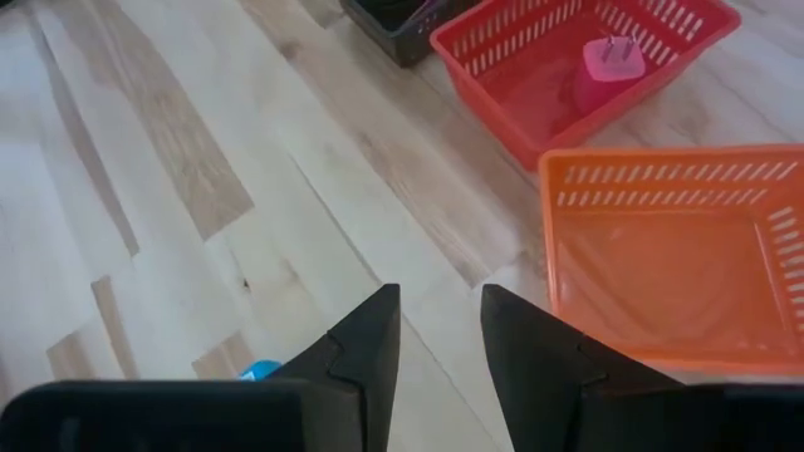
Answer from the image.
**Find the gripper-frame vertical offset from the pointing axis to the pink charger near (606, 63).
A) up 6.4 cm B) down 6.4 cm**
A

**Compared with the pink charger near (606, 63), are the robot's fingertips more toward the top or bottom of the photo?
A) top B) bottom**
B

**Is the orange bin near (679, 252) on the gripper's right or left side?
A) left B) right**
B

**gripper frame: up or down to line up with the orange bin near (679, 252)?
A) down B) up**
A

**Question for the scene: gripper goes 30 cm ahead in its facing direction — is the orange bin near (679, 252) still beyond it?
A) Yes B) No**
B

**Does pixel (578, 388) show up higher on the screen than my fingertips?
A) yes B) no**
B

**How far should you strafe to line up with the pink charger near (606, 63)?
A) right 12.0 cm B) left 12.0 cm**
A

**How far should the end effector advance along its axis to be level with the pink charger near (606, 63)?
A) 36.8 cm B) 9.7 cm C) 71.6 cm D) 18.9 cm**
D

